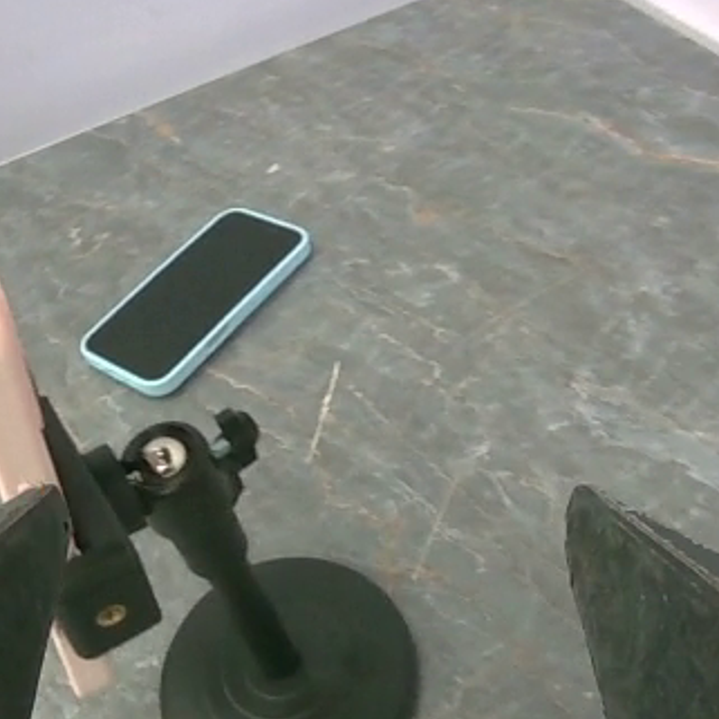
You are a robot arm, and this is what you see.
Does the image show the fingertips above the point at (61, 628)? yes
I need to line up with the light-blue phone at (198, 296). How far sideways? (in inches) left 3in
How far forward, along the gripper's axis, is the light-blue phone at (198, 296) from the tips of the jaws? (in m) 0.31m
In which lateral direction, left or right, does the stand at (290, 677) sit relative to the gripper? left
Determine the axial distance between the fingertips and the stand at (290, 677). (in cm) 7cm
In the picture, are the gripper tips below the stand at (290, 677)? no
